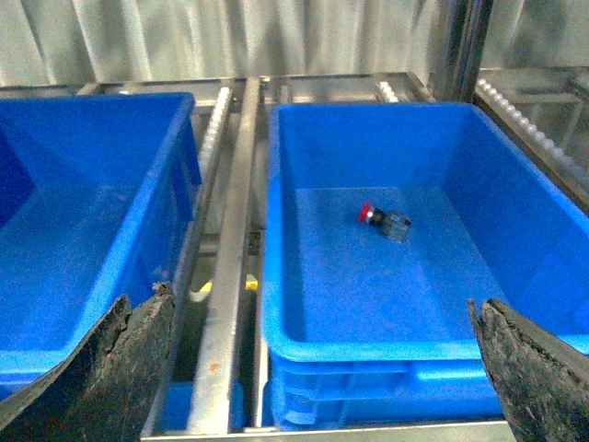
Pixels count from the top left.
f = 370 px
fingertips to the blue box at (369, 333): 16 in.
